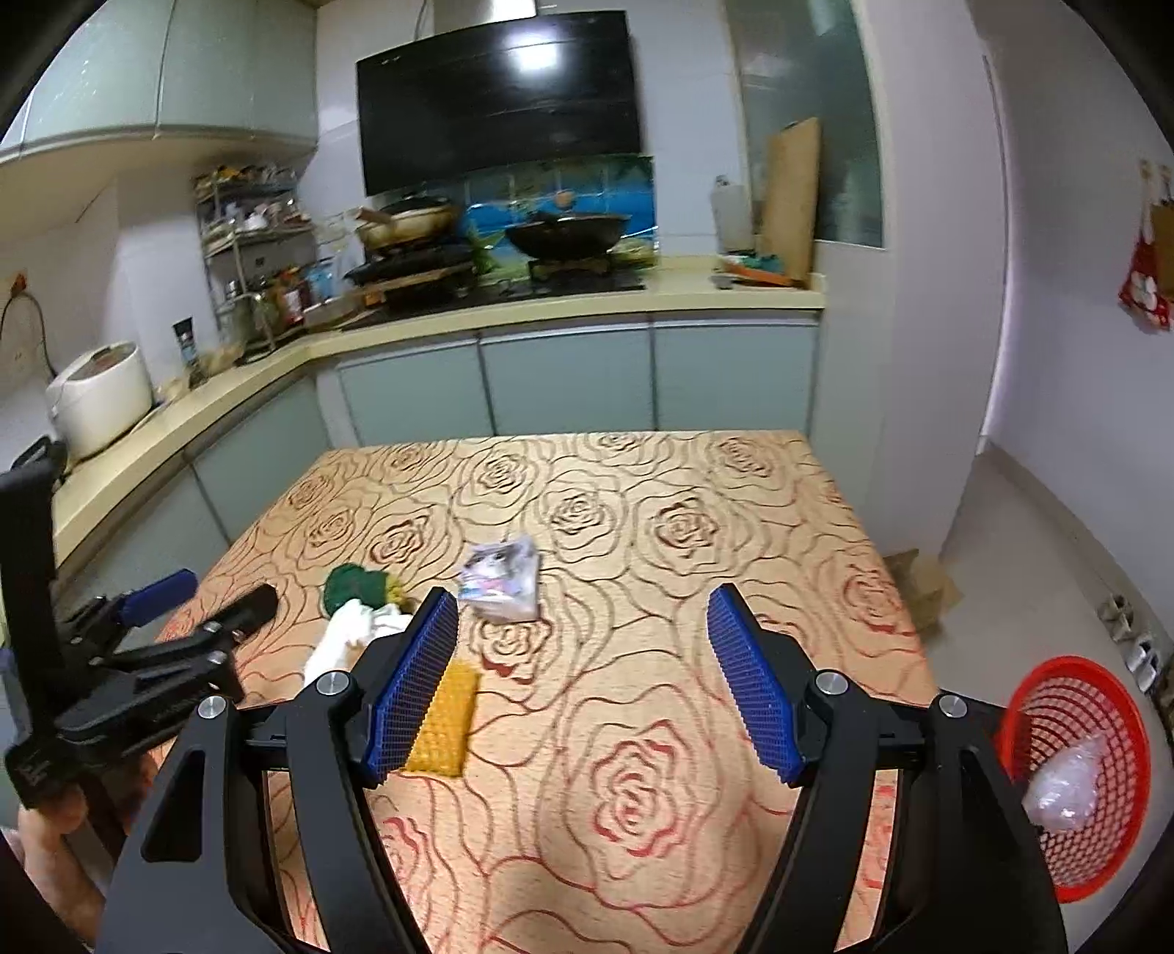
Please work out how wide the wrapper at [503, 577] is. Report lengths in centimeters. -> Probably around 5.8 cm.
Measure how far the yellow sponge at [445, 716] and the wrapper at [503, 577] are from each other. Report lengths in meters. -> About 0.108 m, straight-line.
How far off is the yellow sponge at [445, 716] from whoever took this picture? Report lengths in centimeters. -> About 22.1 cm.
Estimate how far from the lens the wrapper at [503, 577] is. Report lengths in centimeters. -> Maybe 30.3 cm.
